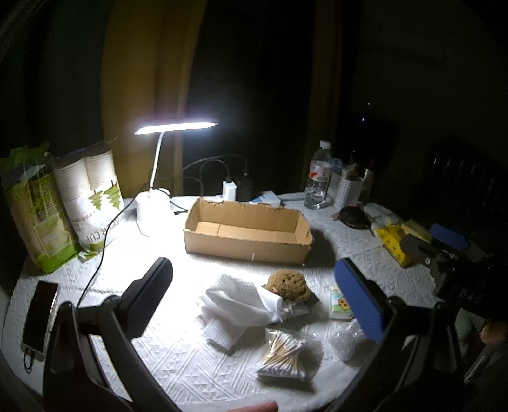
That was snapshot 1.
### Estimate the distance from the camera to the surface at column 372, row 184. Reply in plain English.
About 715 millimeters from the camera.

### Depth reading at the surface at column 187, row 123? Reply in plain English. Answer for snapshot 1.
Looks like 283 millimeters.

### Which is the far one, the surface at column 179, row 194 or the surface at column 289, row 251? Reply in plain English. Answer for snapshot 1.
the surface at column 179, row 194

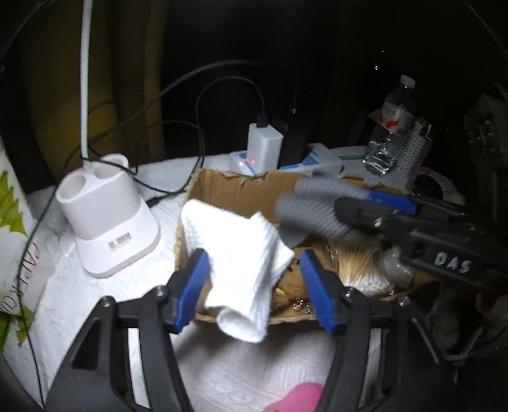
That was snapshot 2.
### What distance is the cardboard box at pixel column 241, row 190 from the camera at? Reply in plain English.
It's about 190 millimeters away.

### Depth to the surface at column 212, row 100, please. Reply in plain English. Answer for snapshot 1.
655 millimeters, roughly.

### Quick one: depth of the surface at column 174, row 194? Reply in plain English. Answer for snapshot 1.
Looks like 692 millimeters.

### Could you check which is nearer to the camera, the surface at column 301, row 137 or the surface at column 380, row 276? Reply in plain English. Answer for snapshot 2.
The surface at column 380, row 276 is the nearer one.

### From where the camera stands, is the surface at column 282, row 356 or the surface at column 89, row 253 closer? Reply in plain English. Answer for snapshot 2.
The surface at column 282, row 356 is the nearer one.

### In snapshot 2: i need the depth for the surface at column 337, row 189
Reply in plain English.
That's 146 millimeters.

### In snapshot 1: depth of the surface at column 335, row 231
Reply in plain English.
The surface at column 335, row 231 sits about 529 millimeters away.

